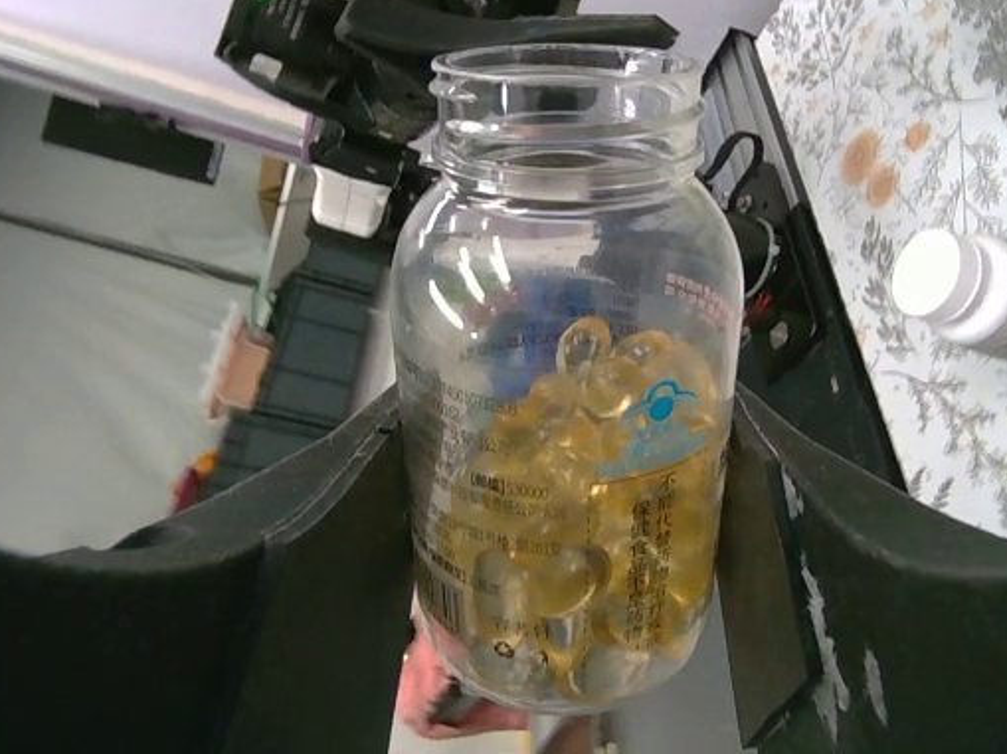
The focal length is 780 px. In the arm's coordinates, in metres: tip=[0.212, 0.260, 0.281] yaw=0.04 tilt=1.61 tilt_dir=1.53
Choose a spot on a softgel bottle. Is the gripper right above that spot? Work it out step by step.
Softgel bottle: pixel (566, 268)
Going straight down, the gripper lands: right of the picture
Gap right in the picture ≈ 0.048 m, ignoring height (the point only appears left of the landing spot because of the viewpoint)
Gap up in the picture ≈ -0.022 m
Picture right, in the arm's axes = (cos(yaw), sin(yaw)) = (cos(0.04), sin(0.04)) = (0.999, 0.040)
Picture up, in the arm's axes = (-sin(yaw), cos(yaw)) = (-0.040, 0.999)
Move = gap right * picture right + gap up * picture up = 0.048 * (0.999, 0.040) + (-0.022) * (-0.040, 0.999) = (0.049, -0.020) m
Goal = tip + move = (0.212, 0.260) + (0.049, -0.020) = (0.261, 0.240) m
Length of the move = sqrt(0.049^2 + (-0.020)^2) = 0.053 m
Lined up (within 0.02 m)? 0.053 >= 0.02, so no
